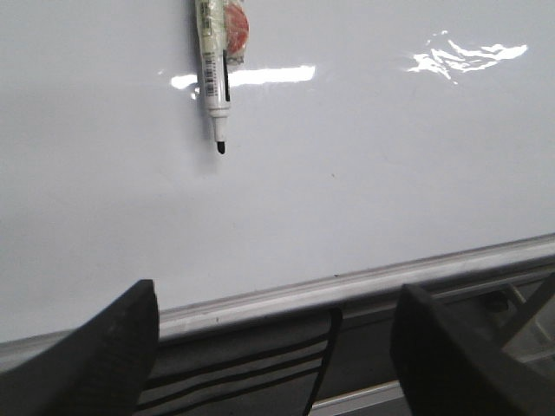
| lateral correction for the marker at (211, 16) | 34 mm to the left |
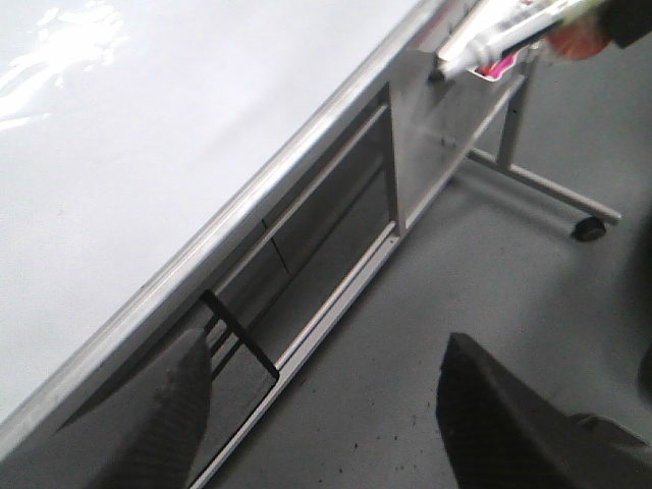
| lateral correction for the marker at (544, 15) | 87 mm to the right |
